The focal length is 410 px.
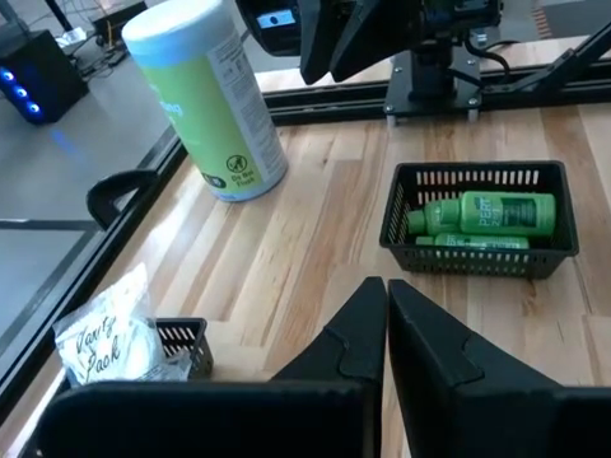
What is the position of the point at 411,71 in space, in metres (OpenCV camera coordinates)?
(0.141, -0.207, 0.533)

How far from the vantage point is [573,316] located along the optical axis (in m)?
0.313

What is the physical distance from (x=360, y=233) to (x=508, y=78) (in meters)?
0.305

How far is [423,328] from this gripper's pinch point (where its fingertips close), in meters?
0.034

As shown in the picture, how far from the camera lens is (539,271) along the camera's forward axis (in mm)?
331

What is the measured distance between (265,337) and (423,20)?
292 mm

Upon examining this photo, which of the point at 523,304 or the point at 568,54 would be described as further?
the point at 568,54

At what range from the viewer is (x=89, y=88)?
3723 millimetres

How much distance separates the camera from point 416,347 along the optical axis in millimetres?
72

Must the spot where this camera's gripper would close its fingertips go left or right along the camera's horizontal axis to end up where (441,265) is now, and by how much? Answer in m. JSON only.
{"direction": "right", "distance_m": 0.102}

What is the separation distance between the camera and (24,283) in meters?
2.039

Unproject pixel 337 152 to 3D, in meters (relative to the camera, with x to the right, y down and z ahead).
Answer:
(0.045, -0.104, 0.557)

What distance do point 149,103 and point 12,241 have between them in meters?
1.357

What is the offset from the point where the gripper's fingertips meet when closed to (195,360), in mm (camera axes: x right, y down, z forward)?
(-107, 84, 227)

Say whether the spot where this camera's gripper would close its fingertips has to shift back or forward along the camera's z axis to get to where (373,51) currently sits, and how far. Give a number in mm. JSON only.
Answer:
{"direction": "forward", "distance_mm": 155}

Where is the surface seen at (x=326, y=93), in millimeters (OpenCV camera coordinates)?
(34, -209, 636)

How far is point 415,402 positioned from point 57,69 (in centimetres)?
407.0

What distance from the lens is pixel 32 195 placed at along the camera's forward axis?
2.640 meters

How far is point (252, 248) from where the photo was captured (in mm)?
473

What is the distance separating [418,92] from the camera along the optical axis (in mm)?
542

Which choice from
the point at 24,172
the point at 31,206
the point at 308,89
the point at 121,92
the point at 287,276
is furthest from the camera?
the point at 121,92

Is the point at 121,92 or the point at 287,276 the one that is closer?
the point at 287,276

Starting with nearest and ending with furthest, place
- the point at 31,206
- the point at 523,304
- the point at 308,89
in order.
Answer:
the point at 523,304
the point at 308,89
the point at 31,206

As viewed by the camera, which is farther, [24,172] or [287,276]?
[24,172]

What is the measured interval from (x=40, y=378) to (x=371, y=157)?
43.5cm

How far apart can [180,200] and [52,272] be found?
178.3 centimetres

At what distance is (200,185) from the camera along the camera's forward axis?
0.590 meters
